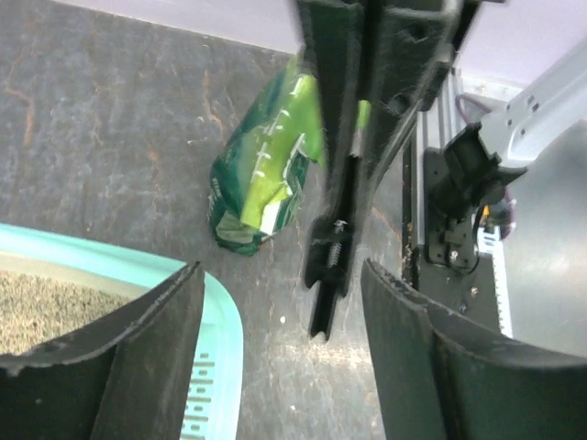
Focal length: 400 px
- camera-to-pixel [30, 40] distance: 24.3 inches
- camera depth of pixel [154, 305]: 3.9 inches
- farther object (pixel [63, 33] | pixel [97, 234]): Pixel [63, 33]
